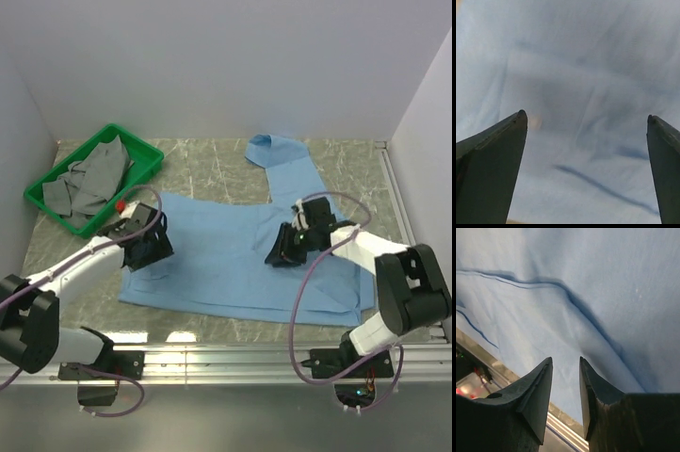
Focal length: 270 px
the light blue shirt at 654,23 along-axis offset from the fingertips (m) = 0.067
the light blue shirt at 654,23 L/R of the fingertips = right
